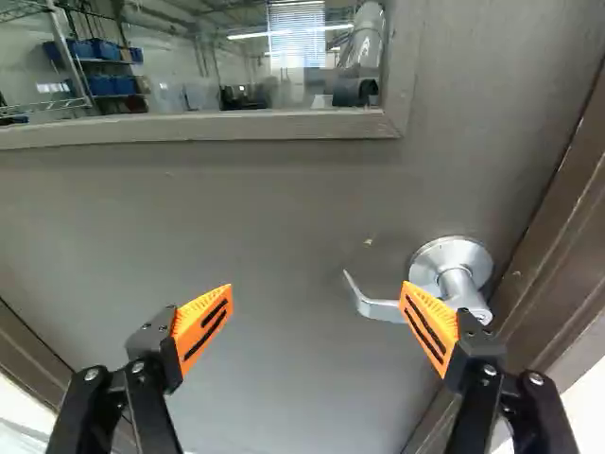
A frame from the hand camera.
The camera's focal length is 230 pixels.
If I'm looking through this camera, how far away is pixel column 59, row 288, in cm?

38.0 centimetres

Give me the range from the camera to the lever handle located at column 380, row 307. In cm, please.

21.8 centimetres

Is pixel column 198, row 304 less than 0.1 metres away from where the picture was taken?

no

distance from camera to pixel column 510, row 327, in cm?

23.6 centimetres

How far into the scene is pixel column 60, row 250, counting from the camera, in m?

0.330 metres

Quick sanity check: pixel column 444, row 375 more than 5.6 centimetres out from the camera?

yes

